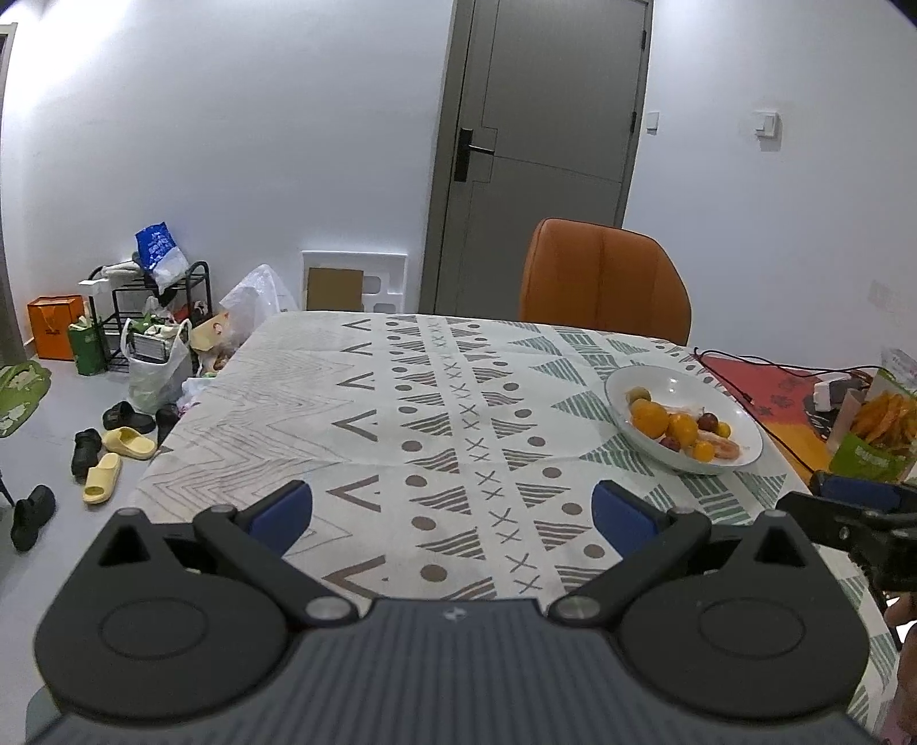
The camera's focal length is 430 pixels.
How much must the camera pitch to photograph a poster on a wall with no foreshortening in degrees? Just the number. 28
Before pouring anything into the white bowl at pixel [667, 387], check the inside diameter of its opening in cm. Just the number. 19.0
